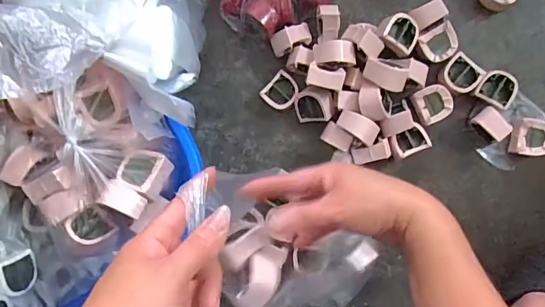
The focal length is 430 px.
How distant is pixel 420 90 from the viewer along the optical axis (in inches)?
22.28

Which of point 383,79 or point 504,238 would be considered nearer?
point 383,79

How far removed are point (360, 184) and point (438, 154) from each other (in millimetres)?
291

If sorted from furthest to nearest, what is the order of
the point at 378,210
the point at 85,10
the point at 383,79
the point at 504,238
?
1. the point at 504,238
2. the point at 383,79
3. the point at 85,10
4. the point at 378,210

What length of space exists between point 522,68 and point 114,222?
543 millimetres

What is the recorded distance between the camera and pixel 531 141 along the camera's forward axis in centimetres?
55.5

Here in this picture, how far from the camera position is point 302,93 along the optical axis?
570 millimetres

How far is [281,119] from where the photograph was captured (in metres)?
0.594

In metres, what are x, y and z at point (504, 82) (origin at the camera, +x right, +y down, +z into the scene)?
(0.295, -0.090, 0.552)

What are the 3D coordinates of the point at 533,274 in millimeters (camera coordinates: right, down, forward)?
(325, 151, 539)

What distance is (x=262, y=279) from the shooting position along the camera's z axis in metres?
0.411

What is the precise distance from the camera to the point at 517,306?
529mm

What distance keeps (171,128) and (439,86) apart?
34.4 centimetres

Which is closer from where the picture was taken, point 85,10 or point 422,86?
point 85,10

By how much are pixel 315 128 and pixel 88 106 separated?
28.5 cm

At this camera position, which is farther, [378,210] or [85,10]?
[85,10]

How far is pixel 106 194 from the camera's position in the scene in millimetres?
422

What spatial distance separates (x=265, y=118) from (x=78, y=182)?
10.11 inches

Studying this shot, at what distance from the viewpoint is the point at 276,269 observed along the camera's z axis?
0.416m

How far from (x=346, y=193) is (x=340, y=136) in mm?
214

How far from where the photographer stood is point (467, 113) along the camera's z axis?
0.575 metres

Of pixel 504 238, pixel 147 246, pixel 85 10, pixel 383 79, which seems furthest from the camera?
pixel 504 238

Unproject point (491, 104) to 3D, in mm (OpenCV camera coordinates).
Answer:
(278, -62, 552)
